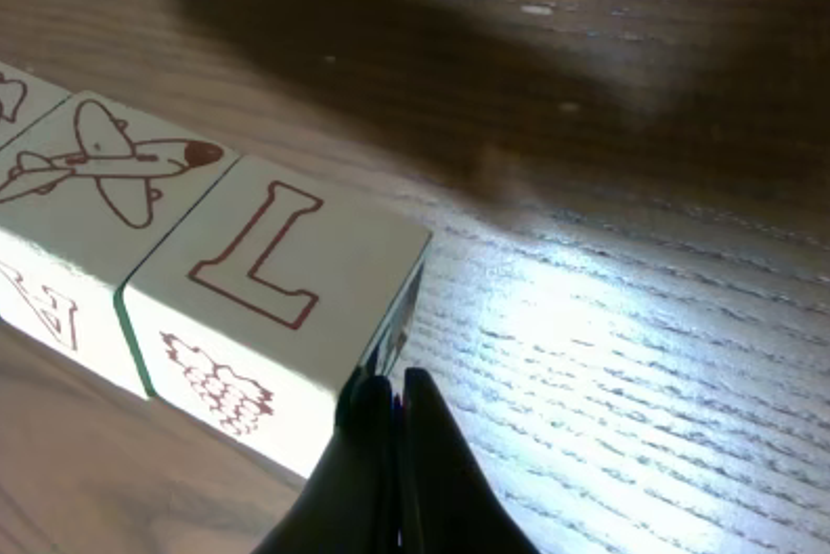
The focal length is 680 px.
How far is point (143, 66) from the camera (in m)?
0.168
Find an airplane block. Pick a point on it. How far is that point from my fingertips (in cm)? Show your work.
Where the fingertips would meet: at (377, 429), depth ~ 9.5 cm
Airplane block: at (76, 200), depth ~ 9.2 cm
Forward = object depth - fingertip depth = 9.2 - 9.5 = -0.3 cm
Right of the fingertips ~ -4.1 cm
Down from the fingertips ~ -3.2 cm
Total distance = sqrt(forward**2 + right**2 + down**2) = sqrt((-0.3)**2 + (-4.1)**2 + (-3.2)**2) = 5.2 cm
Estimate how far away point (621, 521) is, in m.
0.131
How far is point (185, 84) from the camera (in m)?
0.163
